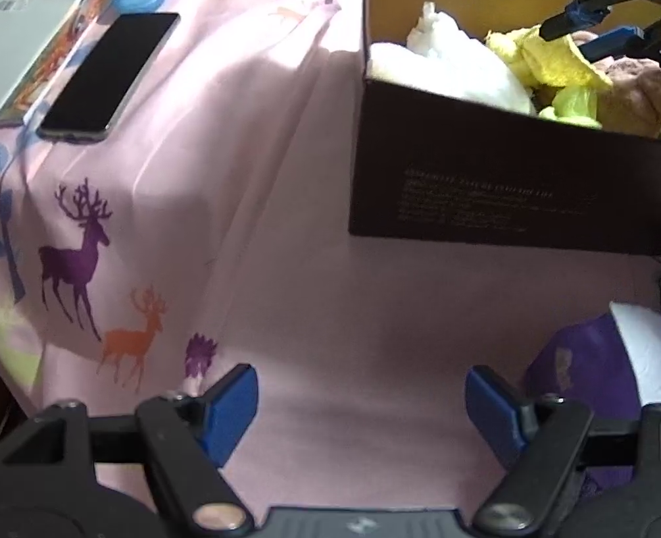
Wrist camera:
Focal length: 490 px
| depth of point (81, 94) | 370 millimeters |
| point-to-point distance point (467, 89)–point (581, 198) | 108 millimeters |
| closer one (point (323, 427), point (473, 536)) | point (473, 536) |
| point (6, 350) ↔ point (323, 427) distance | 322 millimeters |
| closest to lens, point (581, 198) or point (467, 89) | point (581, 198) |
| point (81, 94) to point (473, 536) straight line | 436 millimeters |
